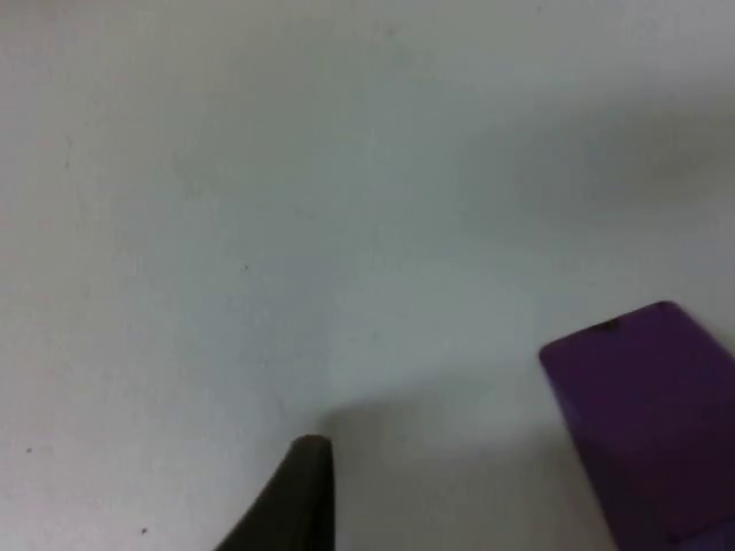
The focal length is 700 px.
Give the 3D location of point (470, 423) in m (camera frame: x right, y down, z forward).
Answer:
(0.020, 0.025, 0.137)

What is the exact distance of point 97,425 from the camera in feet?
0.431

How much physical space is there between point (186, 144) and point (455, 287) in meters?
0.061

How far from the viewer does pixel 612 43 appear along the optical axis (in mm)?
154

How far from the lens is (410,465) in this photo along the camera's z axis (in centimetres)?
13.5

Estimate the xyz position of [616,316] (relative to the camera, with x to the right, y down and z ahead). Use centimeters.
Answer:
(5.1, 0.4, 14.4)

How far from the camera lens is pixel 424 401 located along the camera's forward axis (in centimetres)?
13.7

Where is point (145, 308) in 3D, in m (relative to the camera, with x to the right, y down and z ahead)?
(-0.043, 0.002, 0.136)

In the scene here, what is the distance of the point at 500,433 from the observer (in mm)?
137

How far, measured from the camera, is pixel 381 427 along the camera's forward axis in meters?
0.136

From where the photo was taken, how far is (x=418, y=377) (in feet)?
0.452

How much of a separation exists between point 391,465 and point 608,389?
4.3 centimetres

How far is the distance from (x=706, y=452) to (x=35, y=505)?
11.7 centimetres

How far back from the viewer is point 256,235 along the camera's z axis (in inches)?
5.50

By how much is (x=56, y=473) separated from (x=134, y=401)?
1.9 cm

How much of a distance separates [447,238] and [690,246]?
0.169 feet

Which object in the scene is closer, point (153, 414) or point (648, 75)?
point (153, 414)

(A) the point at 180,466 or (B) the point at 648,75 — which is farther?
(B) the point at 648,75

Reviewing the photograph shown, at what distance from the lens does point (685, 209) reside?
0.149 metres

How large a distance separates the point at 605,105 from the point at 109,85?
0.339 feet
